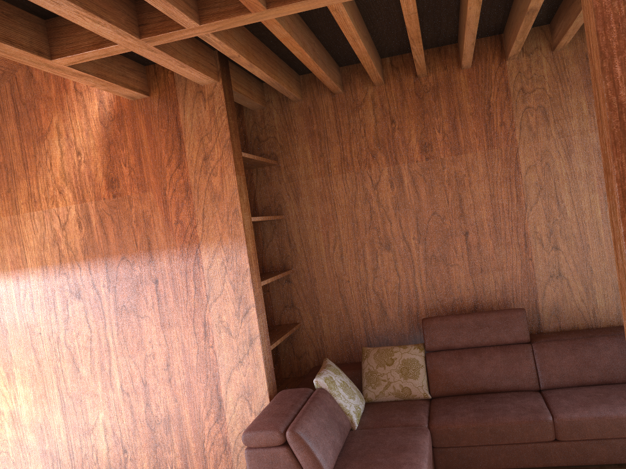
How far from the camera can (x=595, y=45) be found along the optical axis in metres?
0.48

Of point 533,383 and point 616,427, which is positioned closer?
point 616,427

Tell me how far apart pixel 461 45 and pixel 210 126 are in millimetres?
1498

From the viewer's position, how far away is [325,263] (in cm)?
391

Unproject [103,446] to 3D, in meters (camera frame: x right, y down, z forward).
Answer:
(-1.25, 1.27, 3.42)

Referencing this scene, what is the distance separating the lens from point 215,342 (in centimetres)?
322

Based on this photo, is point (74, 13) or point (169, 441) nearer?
point (74, 13)

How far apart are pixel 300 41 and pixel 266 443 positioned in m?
1.88

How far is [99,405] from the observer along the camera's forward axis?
3.41 meters

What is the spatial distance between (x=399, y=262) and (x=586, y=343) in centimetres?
122

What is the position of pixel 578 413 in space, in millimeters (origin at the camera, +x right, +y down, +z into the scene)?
(1346, 909, 2858)

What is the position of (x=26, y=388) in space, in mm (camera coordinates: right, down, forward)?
(-1762, 946, 3523)

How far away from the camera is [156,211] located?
326 cm

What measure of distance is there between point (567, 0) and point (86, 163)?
2.82 m

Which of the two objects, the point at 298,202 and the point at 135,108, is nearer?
the point at 135,108

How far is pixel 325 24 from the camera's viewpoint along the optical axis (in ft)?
9.71

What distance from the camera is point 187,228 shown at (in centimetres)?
322

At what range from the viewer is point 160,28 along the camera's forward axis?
232 centimetres

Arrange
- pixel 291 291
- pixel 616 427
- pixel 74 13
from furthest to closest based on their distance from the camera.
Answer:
pixel 291 291
pixel 616 427
pixel 74 13

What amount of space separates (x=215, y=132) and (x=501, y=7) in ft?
5.58

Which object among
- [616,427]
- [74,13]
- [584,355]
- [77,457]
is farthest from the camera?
[77,457]

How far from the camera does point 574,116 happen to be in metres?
3.50

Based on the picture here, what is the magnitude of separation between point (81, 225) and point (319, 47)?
5.65ft
